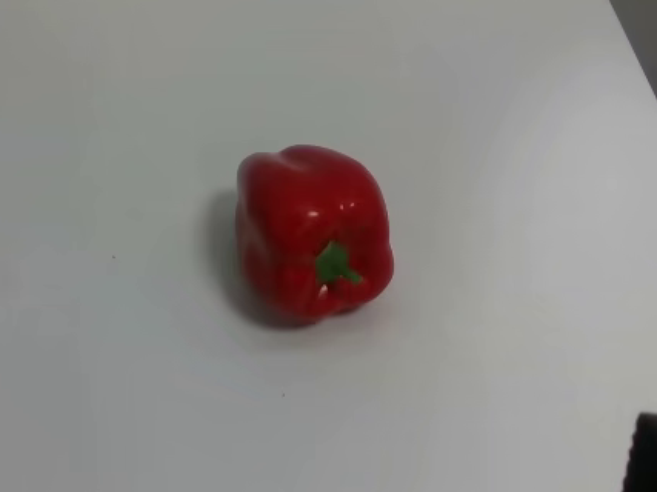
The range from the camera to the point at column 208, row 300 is 463 mm.
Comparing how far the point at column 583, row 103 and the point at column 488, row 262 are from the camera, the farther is the point at column 583, row 103.
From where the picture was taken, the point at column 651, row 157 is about 551 mm away.
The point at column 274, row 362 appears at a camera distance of 443 mm.
